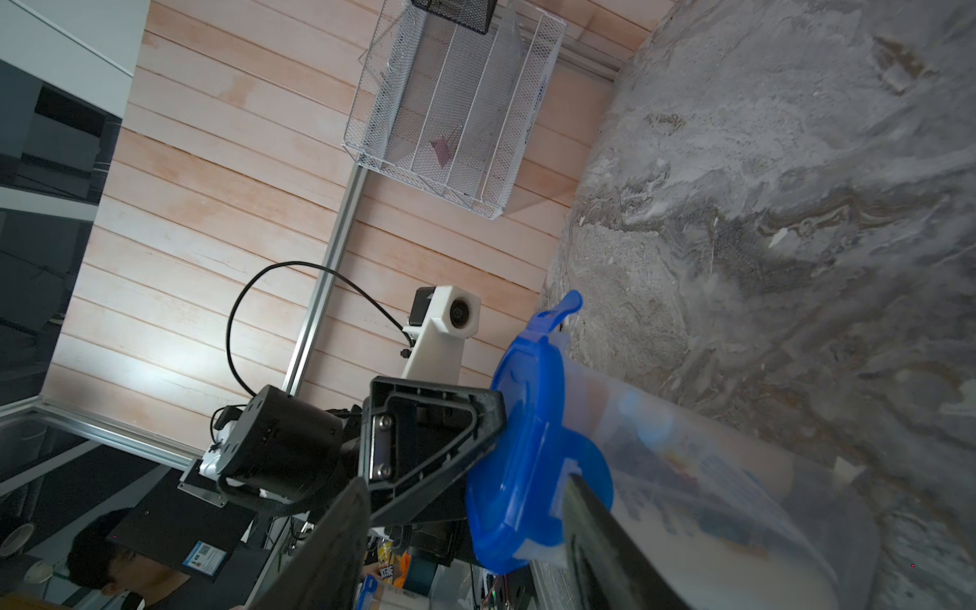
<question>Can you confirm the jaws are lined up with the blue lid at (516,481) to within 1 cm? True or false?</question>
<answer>False</answer>
